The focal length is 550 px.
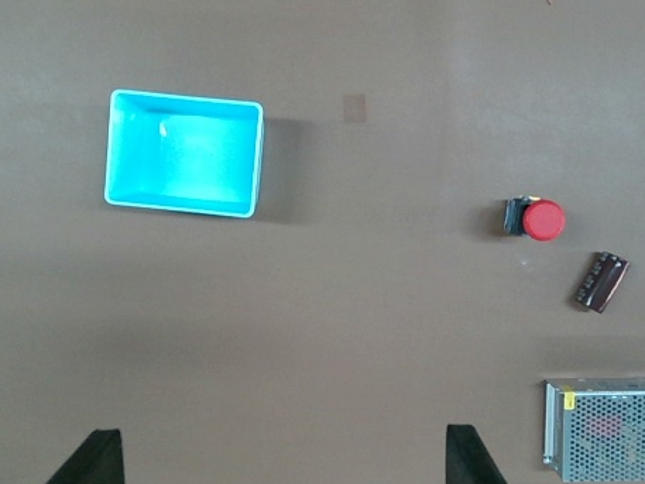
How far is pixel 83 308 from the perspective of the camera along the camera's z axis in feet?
1.97

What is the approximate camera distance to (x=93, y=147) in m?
0.58

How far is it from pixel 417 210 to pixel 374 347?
0.16 meters

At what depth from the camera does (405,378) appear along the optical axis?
60.2 centimetres

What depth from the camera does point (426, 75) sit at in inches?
22.34

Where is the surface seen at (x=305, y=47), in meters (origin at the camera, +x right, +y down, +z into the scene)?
(-0.018, -0.203, 0.567)

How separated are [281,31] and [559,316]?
42.5 cm

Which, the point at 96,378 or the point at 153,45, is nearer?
the point at 153,45

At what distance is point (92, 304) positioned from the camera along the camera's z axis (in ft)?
1.96

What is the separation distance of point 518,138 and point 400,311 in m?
0.22

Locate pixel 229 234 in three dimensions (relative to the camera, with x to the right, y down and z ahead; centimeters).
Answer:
(-10.0, -0.8, 58.9)

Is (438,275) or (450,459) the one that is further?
(438,275)

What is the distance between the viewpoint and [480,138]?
574 millimetres

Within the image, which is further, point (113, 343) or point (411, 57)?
point (113, 343)

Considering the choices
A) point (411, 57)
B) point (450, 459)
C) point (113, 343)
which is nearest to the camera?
point (450, 459)

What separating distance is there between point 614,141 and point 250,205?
386mm

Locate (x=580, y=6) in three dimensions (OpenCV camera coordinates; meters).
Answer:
(0.266, -0.243, 0.556)

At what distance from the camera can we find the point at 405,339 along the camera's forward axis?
23.54 inches

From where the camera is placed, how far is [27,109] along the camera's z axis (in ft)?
1.89

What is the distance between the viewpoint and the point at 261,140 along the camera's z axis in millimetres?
548

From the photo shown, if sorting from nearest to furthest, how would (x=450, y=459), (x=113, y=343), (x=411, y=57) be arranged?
1. (x=450, y=459)
2. (x=411, y=57)
3. (x=113, y=343)

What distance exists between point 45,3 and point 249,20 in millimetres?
215

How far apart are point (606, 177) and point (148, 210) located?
48.8 centimetres
